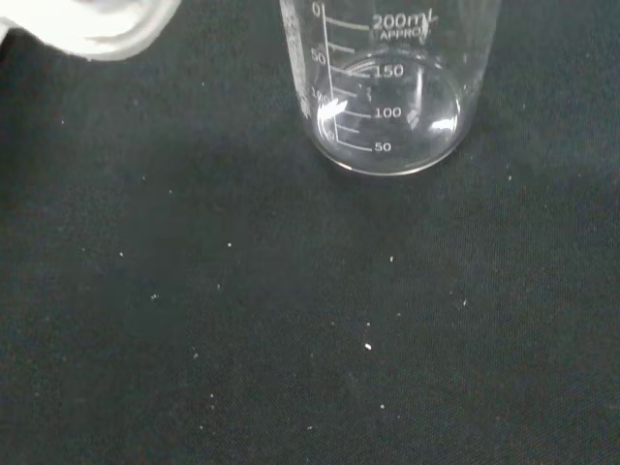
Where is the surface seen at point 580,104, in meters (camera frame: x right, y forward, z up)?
(0.098, 0.219, 0.048)

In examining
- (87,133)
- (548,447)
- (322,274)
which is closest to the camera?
(548,447)

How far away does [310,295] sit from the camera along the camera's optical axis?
7.60 inches

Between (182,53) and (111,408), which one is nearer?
(111,408)

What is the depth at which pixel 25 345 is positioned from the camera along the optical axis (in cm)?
19.3

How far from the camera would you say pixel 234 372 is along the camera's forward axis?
18.3cm

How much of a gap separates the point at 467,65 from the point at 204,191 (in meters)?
0.100

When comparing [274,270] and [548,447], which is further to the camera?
[274,270]

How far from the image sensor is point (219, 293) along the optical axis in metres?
0.196

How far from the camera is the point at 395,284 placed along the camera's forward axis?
0.631ft

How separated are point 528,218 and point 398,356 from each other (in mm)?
65

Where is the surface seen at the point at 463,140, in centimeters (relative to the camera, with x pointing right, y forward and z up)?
(5.5, 21.5, 3.4)

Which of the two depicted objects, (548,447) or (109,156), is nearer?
(548,447)

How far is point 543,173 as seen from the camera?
0.207 m

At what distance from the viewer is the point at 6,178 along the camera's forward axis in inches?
8.86

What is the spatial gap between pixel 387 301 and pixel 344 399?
3.4 cm

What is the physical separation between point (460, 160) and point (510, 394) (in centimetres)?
8.3

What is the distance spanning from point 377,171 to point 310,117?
0.099ft

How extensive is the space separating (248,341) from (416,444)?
0.193ft

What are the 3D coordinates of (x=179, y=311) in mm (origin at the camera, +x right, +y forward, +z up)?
(-44, 194, -26)

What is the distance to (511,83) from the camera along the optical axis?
0.741 ft

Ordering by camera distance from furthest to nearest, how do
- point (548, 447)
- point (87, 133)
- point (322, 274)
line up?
point (87, 133)
point (322, 274)
point (548, 447)

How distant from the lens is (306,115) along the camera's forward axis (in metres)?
0.208
